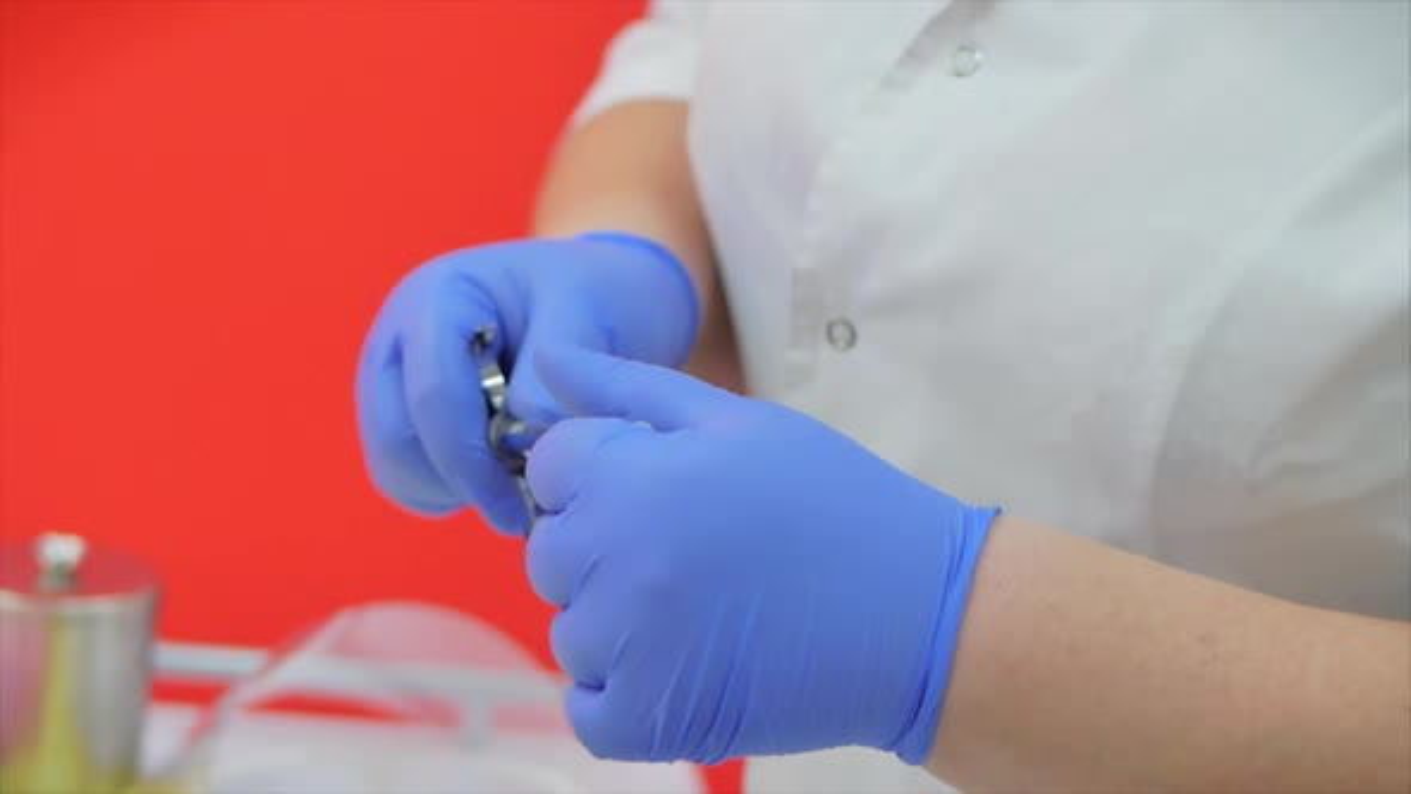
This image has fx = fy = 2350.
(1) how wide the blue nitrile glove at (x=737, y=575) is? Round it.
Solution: 10 centimeters wide.
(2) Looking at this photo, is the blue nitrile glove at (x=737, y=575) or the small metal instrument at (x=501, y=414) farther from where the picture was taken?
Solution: The small metal instrument.
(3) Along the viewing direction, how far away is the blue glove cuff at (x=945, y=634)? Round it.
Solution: Around 63 centimeters.
